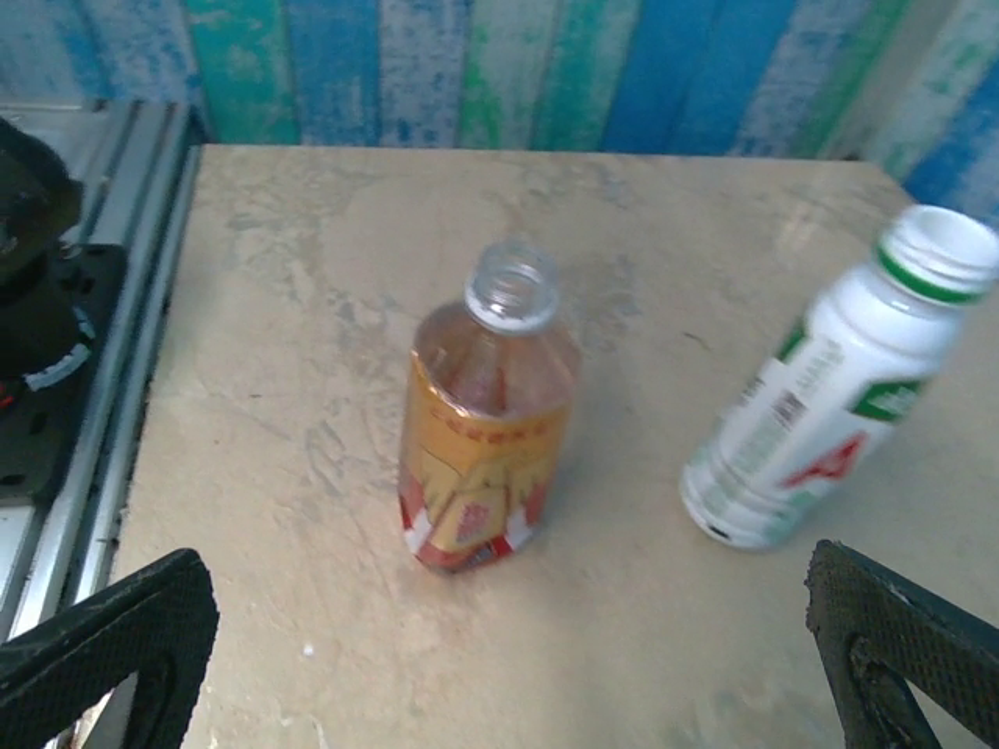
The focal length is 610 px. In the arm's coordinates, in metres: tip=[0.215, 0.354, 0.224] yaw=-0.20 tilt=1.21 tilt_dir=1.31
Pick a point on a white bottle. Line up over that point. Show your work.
White bottle: pixel (854, 362)
Spot straight below the gripper: below the image
Error right in the image ≈ 0.148 m
Error up in the image ≈ 0.124 m
Image right, in the arm's axes = (cos(yaw), sin(yaw)) = (cos(-0.20), sin(-0.20)) = (0.980, -0.199)
Image up, in the arm's axes = (-sin(yaw), cos(yaw)) = (0.199, 0.980)
Move = error right × image right + error up × image up = 0.148 × (0.980, -0.199) + 0.124 × (0.199, 0.980) = (0.170, 0.092) m
Goal = tip + move = (0.215, 0.354) + (0.170, 0.092) = (0.385, 0.446) m
Length of the move = √(0.170² + 0.092²) = 0.193 m
Already lined up (within 0.02 m)? 0.193 ≥ 0.02, so no
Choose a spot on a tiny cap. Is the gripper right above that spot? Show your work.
Tiny cap: pixel (934, 250)
Spot straight below the gripper: below the image
Error right in the image ≈ 0.155 m
Error up in the image ≈ 0.136 m
Image right, in the arm's axes = (cos(yaw), sin(yaw)) = (cos(-0.20), sin(-0.20)) = (0.980, -0.199)
Image up, in the arm's axes = (-sin(yaw), cos(yaw)) = (0.199, 0.980)
Move = error right × image right + error up × image up = 0.155 × (0.980, -0.199) + 0.136 × (0.199, 0.980) = (0.179, 0.102) m
Goal = tip + move = (0.215, 0.354) + (0.179, 0.102) = (0.394, 0.456) m
Length of the move = √(0.179² + 0.102²) = 0.206 m
Lined up (within 0.02 m)? 0.206 ≥ 0.02, so no
